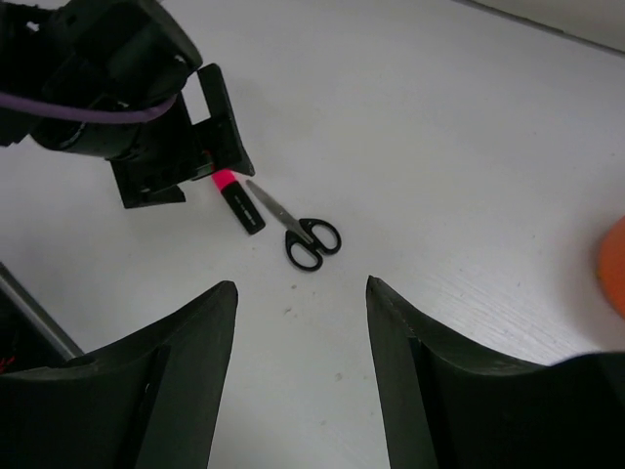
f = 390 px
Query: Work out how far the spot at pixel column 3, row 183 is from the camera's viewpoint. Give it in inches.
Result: 22.2 inches
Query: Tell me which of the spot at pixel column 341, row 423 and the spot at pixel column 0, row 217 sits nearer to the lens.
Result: the spot at pixel column 341, row 423
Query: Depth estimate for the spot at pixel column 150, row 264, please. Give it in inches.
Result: 18.7 inches
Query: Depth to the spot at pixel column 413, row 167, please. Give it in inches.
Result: 18.7 inches
